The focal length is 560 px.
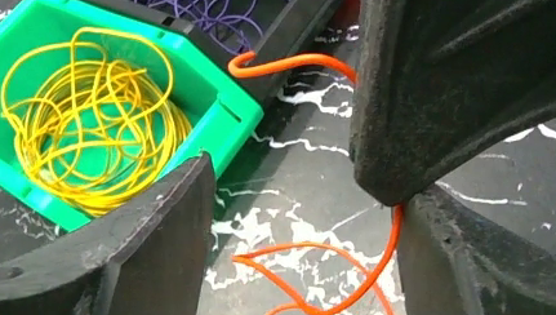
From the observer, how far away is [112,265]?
0.083 metres

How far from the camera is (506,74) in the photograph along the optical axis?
0.100 meters

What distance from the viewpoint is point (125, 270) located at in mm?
83

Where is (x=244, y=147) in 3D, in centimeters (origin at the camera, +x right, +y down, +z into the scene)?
(-2.1, -0.7, 36.8)

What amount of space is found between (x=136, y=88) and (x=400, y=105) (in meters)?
0.291

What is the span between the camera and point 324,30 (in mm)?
401

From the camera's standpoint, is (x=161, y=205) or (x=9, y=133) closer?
(x=161, y=205)

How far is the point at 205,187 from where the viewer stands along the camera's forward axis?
0.140m

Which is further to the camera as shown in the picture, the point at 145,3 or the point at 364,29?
the point at 145,3

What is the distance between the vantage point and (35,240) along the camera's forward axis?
0.374m

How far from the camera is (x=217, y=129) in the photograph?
0.331 m

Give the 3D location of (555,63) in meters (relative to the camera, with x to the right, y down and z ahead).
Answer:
(0.051, -0.017, 0.099)

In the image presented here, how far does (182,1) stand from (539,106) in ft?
1.278

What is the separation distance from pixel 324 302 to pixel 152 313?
21.6 centimetres

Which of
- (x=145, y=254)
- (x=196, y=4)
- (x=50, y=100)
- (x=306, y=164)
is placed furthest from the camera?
(x=196, y=4)

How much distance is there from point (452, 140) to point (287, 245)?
0.224 meters

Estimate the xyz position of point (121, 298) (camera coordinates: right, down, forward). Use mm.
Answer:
(-22, 20, 82)

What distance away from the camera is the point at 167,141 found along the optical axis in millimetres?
367

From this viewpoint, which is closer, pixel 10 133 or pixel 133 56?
pixel 133 56

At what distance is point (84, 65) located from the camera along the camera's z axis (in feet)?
1.309

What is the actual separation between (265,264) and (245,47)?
0.165m

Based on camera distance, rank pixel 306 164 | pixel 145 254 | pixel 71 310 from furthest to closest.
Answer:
pixel 306 164, pixel 145 254, pixel 71 310

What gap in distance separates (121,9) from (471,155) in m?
0.286
